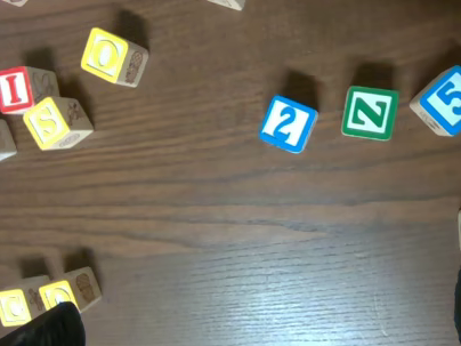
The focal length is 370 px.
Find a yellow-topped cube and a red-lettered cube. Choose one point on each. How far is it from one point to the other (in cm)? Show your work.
Yellow-topped cube: at (58, 121), depth: about 26.8 cm
Red-lettered cube: at (25, 85), depth: about 26.8 cm
Offset across the image: about 3.6 cm
Depth offset = 26.8 - 26.8 = 0.0 cm
Straight-line distance = sqrt(offset across the image^2 + depth offset^2) = sqrt(3.6^2 + 0.0^2) = 3.6 cm
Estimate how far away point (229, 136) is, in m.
0.276
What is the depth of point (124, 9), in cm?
27.7
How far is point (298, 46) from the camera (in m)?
0.257
